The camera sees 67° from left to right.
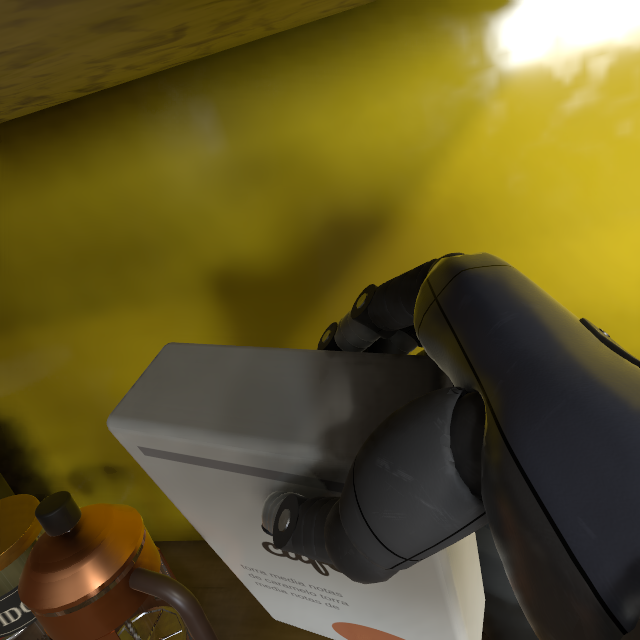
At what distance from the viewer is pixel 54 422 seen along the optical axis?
48.4cm

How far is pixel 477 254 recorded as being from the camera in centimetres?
13.4

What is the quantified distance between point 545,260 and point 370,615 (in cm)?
24.3

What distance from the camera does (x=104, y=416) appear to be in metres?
0.467

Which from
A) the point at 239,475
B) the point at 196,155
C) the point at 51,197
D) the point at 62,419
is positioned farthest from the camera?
the point at 62,419

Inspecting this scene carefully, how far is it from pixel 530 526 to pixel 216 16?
22.8 centimetres

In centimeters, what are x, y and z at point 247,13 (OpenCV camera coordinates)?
(-3.3, -14.1, 22.1)

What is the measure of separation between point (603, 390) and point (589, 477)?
0.015 meters

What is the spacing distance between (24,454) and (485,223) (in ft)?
1.689

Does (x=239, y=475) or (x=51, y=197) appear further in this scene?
(x=51, y=197)

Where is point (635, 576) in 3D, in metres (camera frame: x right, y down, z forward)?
(0.040, 0.032, 0.061)

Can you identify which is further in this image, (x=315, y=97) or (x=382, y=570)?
(x=315, y=97)

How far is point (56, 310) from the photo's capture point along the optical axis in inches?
16.54

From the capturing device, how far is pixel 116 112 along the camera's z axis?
33.3 centimetres

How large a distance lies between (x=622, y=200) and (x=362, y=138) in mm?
168

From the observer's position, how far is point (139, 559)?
0.343 metres

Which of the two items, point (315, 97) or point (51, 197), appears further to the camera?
point (51, 197)

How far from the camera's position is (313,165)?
32.5 centimetres

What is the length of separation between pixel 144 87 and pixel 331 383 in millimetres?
265

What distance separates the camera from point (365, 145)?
31.3 cm

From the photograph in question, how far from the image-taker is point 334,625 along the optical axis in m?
0.271

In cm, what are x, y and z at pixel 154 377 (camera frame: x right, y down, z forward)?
(-6.9, 2.4, 20.1)

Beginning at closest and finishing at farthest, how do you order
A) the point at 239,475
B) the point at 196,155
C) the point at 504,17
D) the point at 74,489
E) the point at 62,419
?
the point at 239,475 < the point at 504,17 < the point at 196,155 < the point at 62,419 < the point at 74,489
